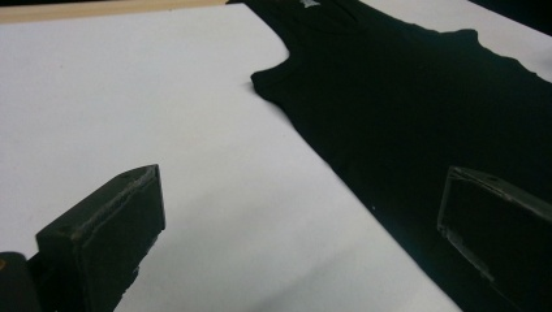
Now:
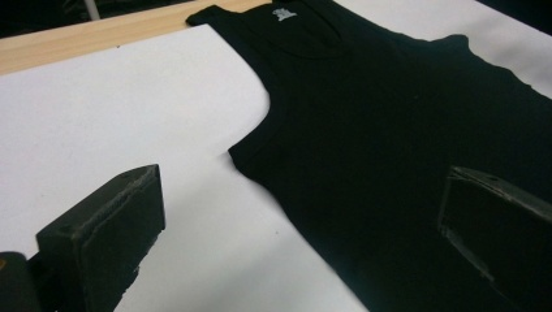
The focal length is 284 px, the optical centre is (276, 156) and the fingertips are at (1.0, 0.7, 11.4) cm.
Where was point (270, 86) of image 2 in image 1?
[291, 46]
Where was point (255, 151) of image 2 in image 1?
[274, 80]
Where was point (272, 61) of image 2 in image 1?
[295, 30]
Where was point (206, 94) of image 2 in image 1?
[238, 44]
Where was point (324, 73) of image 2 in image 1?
[339, 42]
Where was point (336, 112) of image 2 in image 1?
[346, 67]
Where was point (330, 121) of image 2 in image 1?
[340, 72]
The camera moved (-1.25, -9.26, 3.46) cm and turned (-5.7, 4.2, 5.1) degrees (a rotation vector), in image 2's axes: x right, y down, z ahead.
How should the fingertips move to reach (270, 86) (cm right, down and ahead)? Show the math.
Match in image 1: (291, 46)
Lens distortion: small
With the camera's turn undone = (291, 46) rotated by (5.7, -4.2, -5.1) degrees = (259, 12)
Parallax in y = 12 − 86 = -74 px
Pixels from centre = 12 − 156 = -144 px
Depth = (focal length × move down − pixels from centre × move ahead) ÷ parallax = (284 × (-9.26) − (-144) × 3.46) ÷ (-74) = (-2629.84 − (-498.24)) ÷ (-74) = -2131.6 ÷ (-74) = 28.8 cm
Right of the camera = (x − centre x) × depth ÷ focal length = (270 − 276) × 28.8 ÷ 284 = -0.6 cm
Down from the camera = (y − centre y) × depth ÷ focal length = (86 − 156) × 28.8 ÷ 284 = -7.1 cm
Offset = (right, down, depth) − fingertips = (-0.6, -7.1, 28.8) − (1.0, 0.7, 11.4) = (-1.6, -7.8, 17.4) cm
Between the fingers? no
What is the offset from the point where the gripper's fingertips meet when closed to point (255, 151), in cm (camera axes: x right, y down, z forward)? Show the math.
Match in image 1: (274, 80)
Lens distortion: small
With the camera's turn undone = (274, 80) rotated by (5.7, -4.2, -5.1) degrees = (244, 50)
Parallax in y = 50 − 151 = -101 px
Pixels from centre = 50 − 156 = -106 px
Depth = (focal length × move down − pixels from centre × move ahead) ÷ parallax = (284 × (-9.26) − (-106) × 3.46) ÷ (-101) = (-2629.84 − (-366.76)) ÷ (-101) = -2263.08 ÷ (-101) = 22.4 cm
Right of the camera = (x − centre x) × depth ÷ focal length = (255 − 276) × 22.4 ÷ 284 = -1.7 cm
Down from the camera = (y − centre y) × depth ÷ focal length = (151 − 156) × 22.4 ÷ 284 = -0.4 cm
Offset = (right, down, depth) − fingertips = (-1.7, -0.4, 22.4) − (1.0, 0.7, 11.4) = (-2.7, -1.1, 11.0) cm
Between the fingers? no
